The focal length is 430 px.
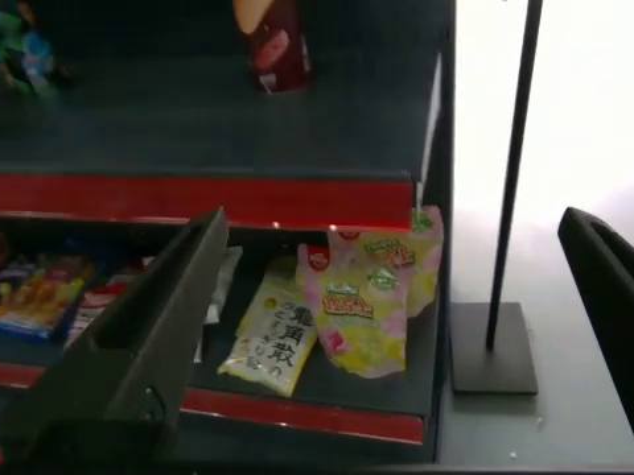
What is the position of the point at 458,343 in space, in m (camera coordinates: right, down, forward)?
(0.394, 0.294, 1.165)

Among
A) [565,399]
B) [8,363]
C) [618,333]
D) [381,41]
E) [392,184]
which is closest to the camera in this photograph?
[618,333]

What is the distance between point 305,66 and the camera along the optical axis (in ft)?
1.536

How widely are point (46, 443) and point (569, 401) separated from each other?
125.2 cm

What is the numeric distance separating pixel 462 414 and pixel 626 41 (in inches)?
81.38

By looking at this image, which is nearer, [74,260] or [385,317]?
[385,317]

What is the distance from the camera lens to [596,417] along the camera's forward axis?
100.5cm

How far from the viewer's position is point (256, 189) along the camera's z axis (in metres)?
0.353

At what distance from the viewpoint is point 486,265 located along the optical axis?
53.83 inches

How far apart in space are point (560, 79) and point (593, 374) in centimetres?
144.3

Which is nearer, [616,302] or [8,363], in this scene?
[616,302]

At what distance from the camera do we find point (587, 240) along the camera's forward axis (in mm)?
104

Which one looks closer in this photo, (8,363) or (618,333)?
(618,333)

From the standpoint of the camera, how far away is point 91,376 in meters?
0.076

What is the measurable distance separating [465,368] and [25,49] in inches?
43.09

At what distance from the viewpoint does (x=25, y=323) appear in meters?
0.848

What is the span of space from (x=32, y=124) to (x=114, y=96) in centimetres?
9.1

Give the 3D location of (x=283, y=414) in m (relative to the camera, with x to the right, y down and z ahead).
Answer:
(-0.049, 0.274, 0.677)

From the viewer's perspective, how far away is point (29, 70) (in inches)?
22.43

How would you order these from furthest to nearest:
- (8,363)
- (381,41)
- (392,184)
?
(8,363) → (381,41) → (392,184)

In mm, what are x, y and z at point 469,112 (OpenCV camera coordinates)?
(688, -559, 1888)

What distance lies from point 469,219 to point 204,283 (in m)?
1.515

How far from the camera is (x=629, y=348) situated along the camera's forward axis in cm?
8.7
